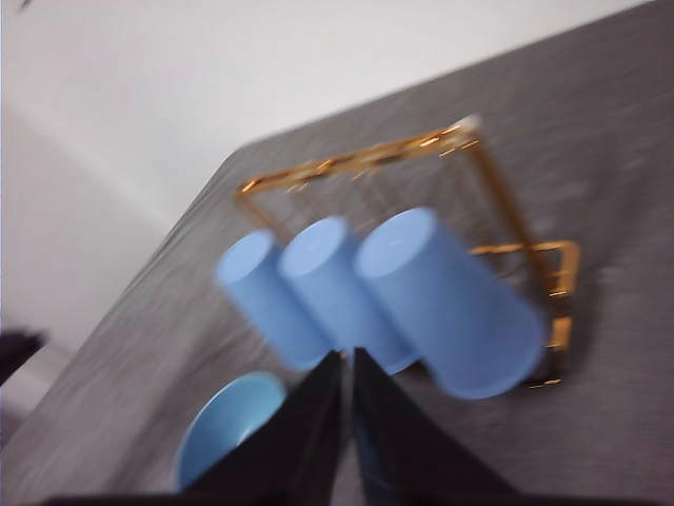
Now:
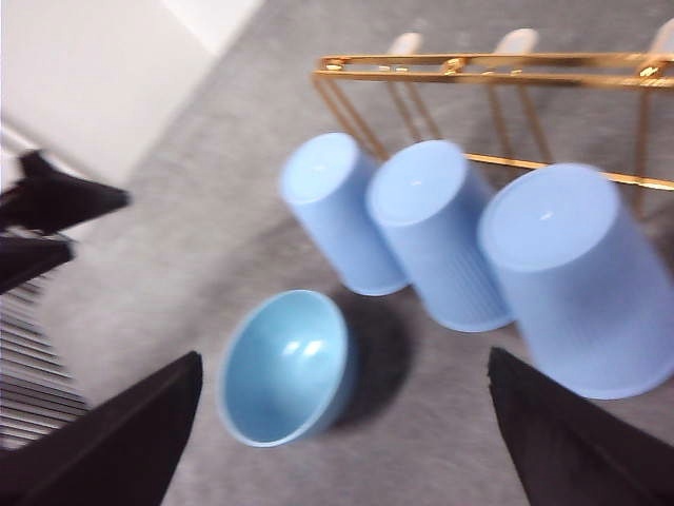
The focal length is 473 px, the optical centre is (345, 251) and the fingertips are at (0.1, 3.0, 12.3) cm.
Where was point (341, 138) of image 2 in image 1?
[261, 232]
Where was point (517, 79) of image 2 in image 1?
[365, 163]
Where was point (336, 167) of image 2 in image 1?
[258, 250]
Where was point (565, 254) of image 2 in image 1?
[407, 257]
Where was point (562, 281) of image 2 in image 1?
[409, 276]
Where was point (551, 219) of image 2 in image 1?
[399, 243]
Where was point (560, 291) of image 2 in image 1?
[410, 285]
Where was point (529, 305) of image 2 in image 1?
[399, 307]
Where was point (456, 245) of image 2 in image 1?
[351, 285]
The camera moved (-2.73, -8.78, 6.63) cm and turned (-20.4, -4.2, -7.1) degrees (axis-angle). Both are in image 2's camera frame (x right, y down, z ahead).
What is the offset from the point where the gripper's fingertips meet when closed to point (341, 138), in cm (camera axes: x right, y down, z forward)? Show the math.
Same point in image 1: (261, 232)
Lens distortion: small
Without the rotation = (261, 232) rotated by (20.4, 4.2, 7.1) degrees = (305, 45)
Parallax in y = 45 - 138 = -93 px
Pixels from centre = 45 - 251 = -206 px
Depth = (focal length * move down - pixels from centre * move ahead) / parallax = (473 * (-8.78) - (-206) * 6.63) / (-93) = (-4152.94 - (-1365.78)) / (-93) = -2787.16 / (-93) = 30.0 cm
Right of the camera = (x - centre x) * depth / focal length = (341 - 345) * 30.0 / 473 = -0.3 cm
Down from the camera = (y - centre y) * depth / focal length = (138 - 251) * 30.0 / 473 = -7.2 cm
Offset = (right, down, depth) - fingertips = (-0.3, -7.2, 30.0) - (0.1, 3.0, 12.3) = (-0.4, -10.2, 17.7) cm
Would closing now pinch that exact spot? no
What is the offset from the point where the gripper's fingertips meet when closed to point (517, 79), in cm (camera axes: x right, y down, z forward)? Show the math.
Same point in image 1: (365, 163)
Lens distortion: small
Without the rotation = (365, 163) rotated by (20.4, 4.2, 7.1) degrees = (430, -27)
Parallax in y = -27 - 79 = -106 px
Pixels from centre = -27 - 251 = -278 px
Depth = (focal length * move down - pixels from centre * move ahead) / parallax = (473 * (-8.78) - (-278) * 6.63) / (-106) = (-4152.94 - (-1843.14)) / (-106) = -2309.8 / (-106) = 21.8 cm
Right of the camera = (x - centre x) * depth / focal length = (517 - 345) * 21.8 / 473 = 7.9 cm
Down from the camera = (y - centre y) * depth / focal length = (79 - 251) * 21.8 / 473 = -7.9 cm
Offset = (right, down, depth) - fingertips = (7.9, -7.9, 21.8) - (0.1, 3.0, 12.3) = (7.8, -10.9, 9.5) cm
Would closing now pinch that exact spot? no
